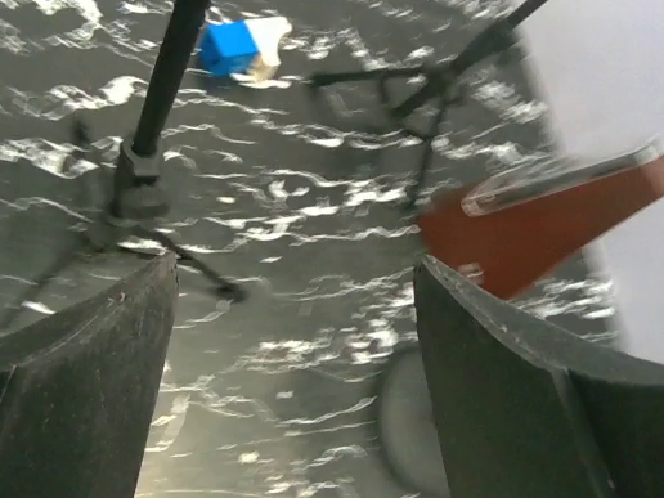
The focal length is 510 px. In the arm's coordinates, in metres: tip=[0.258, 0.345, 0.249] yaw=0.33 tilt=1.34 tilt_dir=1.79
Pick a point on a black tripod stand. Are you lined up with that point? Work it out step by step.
Black tripod stand: at (443, 88)
Where the gripper would land, going straight down: (149, 367)
Error right in the image ~ 0.201 m
Error up in the image ~ 0.232 m
Image right, in the arm's axes = (cos(yaw), sin(yaw)) = (cos(0.33), sin(0.33)) = (0.946, 0.324)
Image up, in the arm's axes = (-sin(yaw), cos(yaw)) = (-0.324, 0.946)
Move = error right * image right + error up * image up = 0.201 * (0.946, 0.324) + 0.232 * (-0.324, 0.946) = (0.115, 0.285) m
Target = tip + move = (0.258, 0.345) + (0.115, 0.285) = (0.373, 0.630) m
Length of the move = sqrt(0.115**2 + 0.285**2) = 0.307 m
Lined up (within 0.02 m)? 0.307 >= 0.02, so no
